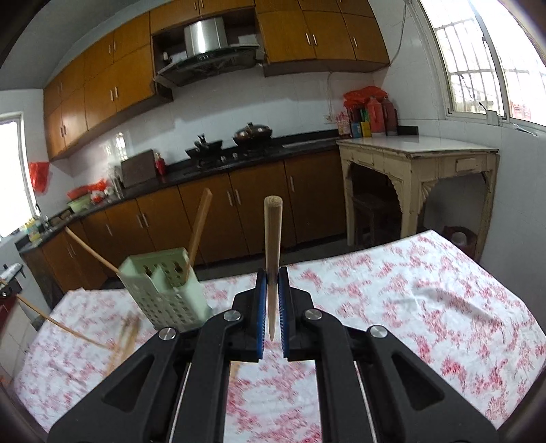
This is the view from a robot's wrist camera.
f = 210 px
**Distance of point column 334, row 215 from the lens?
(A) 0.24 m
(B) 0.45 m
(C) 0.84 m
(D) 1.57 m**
(D) 1.57 m

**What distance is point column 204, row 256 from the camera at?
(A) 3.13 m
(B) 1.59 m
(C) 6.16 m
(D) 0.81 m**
(B) 1.59 m

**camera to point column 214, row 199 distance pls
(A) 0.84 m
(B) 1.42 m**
(B) 1.42 m

